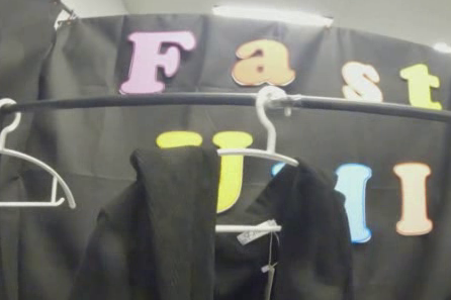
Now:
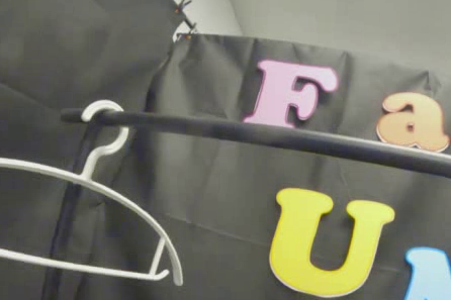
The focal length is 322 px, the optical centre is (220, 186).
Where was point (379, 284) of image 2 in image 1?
[252, 197]
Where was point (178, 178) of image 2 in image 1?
[75, 141]
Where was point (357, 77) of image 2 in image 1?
[213, 34]
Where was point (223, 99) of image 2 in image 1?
[103, 71]
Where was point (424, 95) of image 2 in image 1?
[272, 40]
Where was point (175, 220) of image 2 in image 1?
[78, 175]
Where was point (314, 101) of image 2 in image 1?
[178, 60]
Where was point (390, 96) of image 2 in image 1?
[243, 45]
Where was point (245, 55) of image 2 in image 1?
[117, 31]
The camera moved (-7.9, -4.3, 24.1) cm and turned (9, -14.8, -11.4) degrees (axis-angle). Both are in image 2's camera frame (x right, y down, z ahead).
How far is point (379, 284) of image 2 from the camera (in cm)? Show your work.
Match in image 1: (252, 197)
Lens distortion: too large to triangulate
Estimated depth ≈ 74.9 cm
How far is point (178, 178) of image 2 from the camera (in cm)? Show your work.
Match in image 1: (75, 141)
Lens distortion: too large to triangulate
Estimated depth ≈ 96.7 cm
